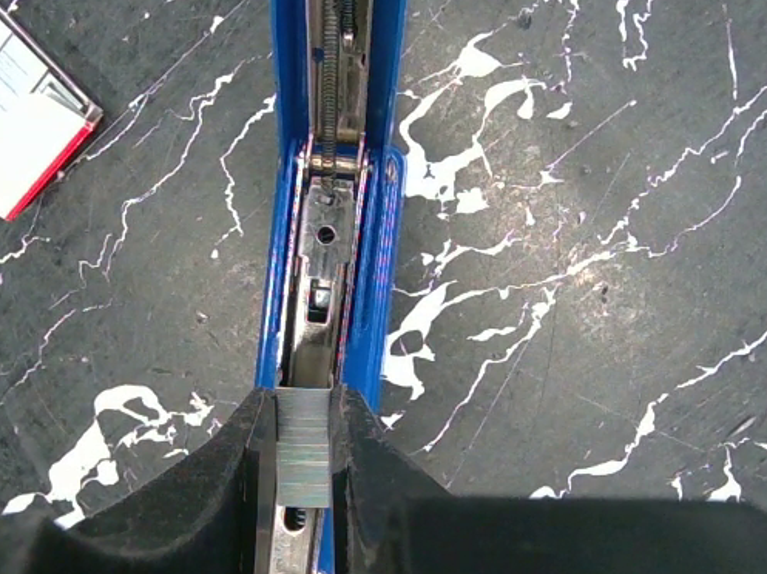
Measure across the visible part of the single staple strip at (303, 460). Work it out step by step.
True span ≈ 3.0 cm
Edges: (302, 387), (304, 508)
Span in the image = √((304 − 302)² + (508 − 387)²) = 121 px
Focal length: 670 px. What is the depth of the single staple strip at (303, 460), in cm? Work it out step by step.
Distance = focal length × true span / span in the image = 670 × 3.0 / 121 = 16.6 cm
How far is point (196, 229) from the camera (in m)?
0.183
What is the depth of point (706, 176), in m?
0.166
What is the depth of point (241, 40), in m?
0.170
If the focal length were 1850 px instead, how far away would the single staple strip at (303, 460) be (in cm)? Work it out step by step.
Distance = focal length × true span / span in the image = 1850 × 3.0 / 121 = 45.9 cm
